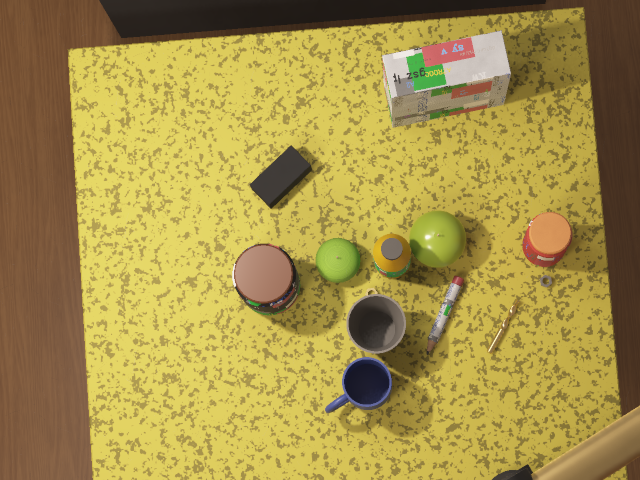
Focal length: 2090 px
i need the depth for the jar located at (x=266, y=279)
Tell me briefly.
The depth is 2.91 meters.
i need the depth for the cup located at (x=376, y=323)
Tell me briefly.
The depth is 3.04 meters.
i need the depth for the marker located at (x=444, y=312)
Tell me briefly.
The depth is 3.02 meters.
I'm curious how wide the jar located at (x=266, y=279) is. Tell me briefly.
I'd say 0.09 meters.
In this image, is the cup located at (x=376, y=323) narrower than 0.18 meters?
yes
